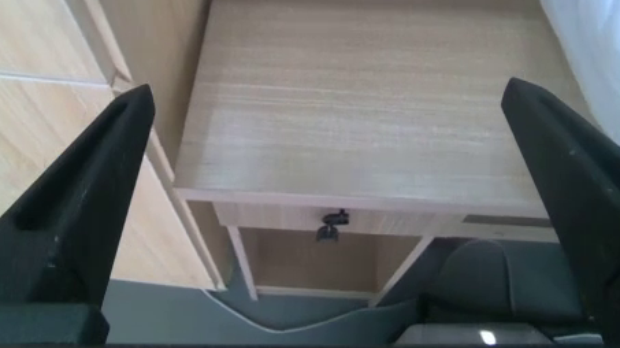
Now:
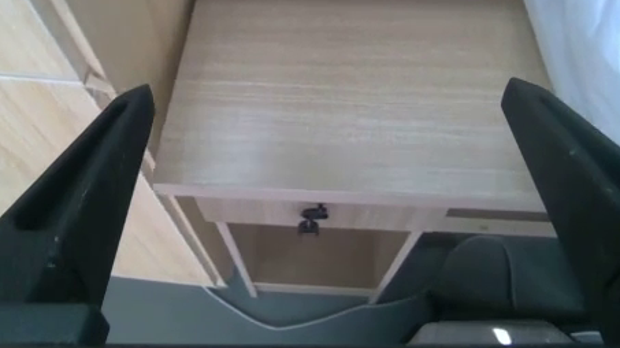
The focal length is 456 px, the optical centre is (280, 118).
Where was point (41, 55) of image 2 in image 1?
[70, 57]
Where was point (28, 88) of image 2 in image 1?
[51, 90]
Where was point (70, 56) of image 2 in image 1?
[99, 59]
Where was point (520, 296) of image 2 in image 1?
[519, 300]
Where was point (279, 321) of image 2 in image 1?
[280, 324]
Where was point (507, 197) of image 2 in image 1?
[529, 205]
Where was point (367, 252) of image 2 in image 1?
[370, 256]
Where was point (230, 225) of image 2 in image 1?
[242, 229]
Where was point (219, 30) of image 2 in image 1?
[237, 33]
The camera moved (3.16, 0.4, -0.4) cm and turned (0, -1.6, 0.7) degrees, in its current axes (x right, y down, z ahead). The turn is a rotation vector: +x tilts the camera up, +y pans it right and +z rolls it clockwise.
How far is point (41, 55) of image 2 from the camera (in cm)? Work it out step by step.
Same point in image 1: (70, 57)
Lens distortion: small
Corrected for the turn = (70, 57) rotated by (0, 1.6, -0.7) degrees = (85, 60)
Parallax in x = 85 − 41 = 44 px
Pixels from centre = 85 − 280 = -195 px
Depth = (focal length × move right − pixels from centre × move ahead) / parallax = (456 × 3.16 − (-195) × (-0.4)) / 44 = (1440.96 − 78) / 44 = 1362.96 / 44 = 31.0 cm
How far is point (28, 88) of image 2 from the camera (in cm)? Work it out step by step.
Same point in image 1: (51, 90)
Lens distortion: small
Corrected for the turn = (51, 90) rotated by (0, 1.6, -0.7) degrees = (66, 93)
Parallax in x = 66 − 28 = 38 px
Pixels from centre = 66 − 280 = -214 px
Depth = (focal length × move right − pixels from centre × move ahead) / parallax = (456 × 3.16 − (-214) × (-0.4)) / 38 = (1440.96 − 85.6) / 38 = 1355.36 / 38 = 35.7 cm
